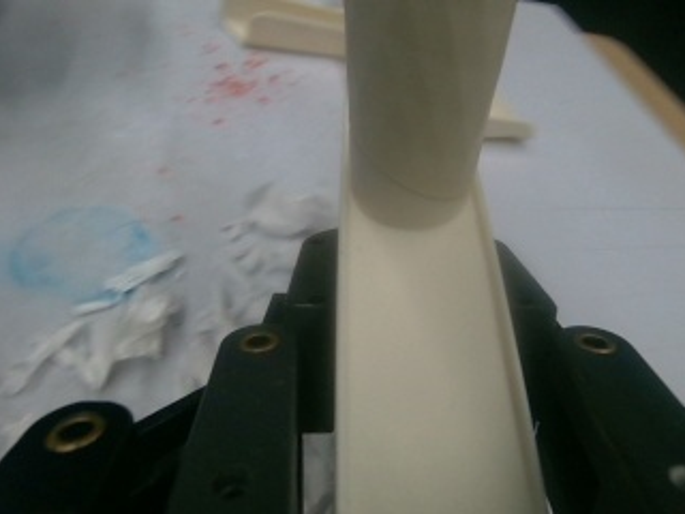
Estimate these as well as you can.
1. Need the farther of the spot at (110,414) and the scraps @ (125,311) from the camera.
the scraps @ (125,311)
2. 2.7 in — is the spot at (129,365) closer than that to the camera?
no
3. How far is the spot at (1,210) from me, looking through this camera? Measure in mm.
181 mm
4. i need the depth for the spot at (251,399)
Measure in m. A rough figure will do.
0.06 m
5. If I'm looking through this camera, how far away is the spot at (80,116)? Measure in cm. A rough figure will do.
22 cm
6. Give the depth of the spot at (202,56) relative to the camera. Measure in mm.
270 mm
